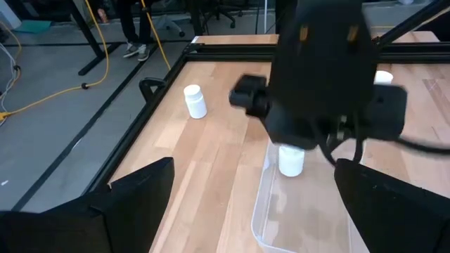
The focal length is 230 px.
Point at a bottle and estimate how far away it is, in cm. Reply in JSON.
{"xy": [195, 104], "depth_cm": 50.8}
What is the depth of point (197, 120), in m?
0.53
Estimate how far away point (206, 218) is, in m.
0.36
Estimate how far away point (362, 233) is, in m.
0.09
